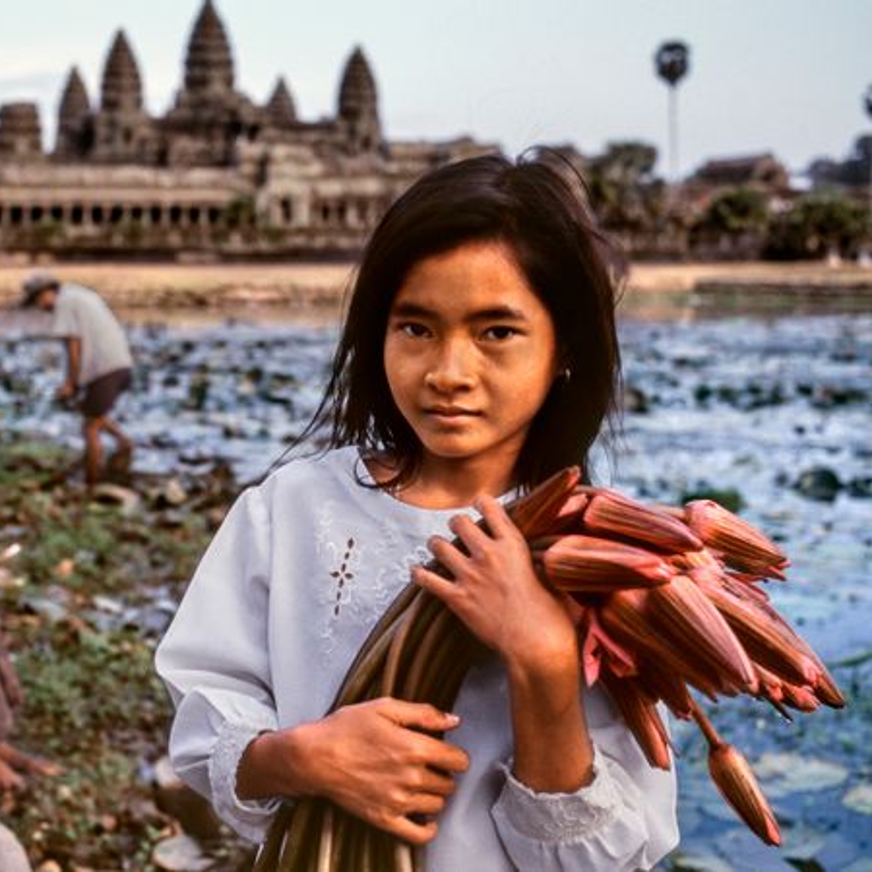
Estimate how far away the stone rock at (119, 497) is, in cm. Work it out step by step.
Edge pixels: (97, 484), (140, 511)
Physical size ≈ 25.6 cm
Apparent size = √((140 - 97)² + (511 - 484)²) = 51 px
Focal length ≈ 1470 px
Depth = focal length · physical size / apparent size = 1470 · 25.6 / 51 = 737.9 cm
